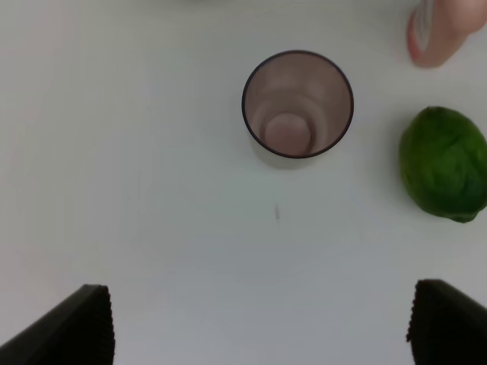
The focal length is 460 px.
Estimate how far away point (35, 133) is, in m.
0.396
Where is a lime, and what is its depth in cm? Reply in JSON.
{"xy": [443, 163], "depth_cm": 31.5}
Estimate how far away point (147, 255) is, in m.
0.375
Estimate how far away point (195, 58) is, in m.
0.397
